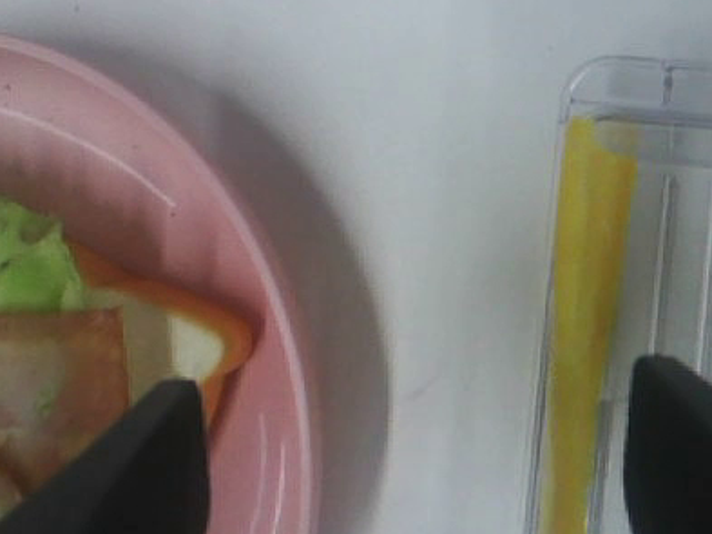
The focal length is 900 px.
- left or right for the plate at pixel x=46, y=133
= left
- Still short of the plate after the jaws advance 20 centimeters straight ahead?
= no
